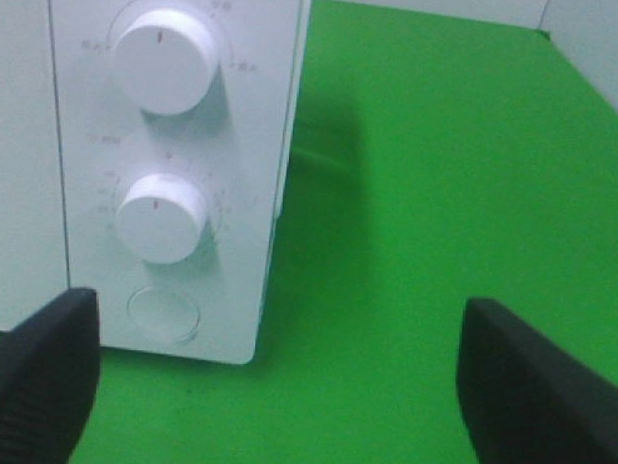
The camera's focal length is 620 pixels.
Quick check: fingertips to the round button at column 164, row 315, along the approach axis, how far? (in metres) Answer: 0.162
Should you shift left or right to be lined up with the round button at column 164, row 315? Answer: left
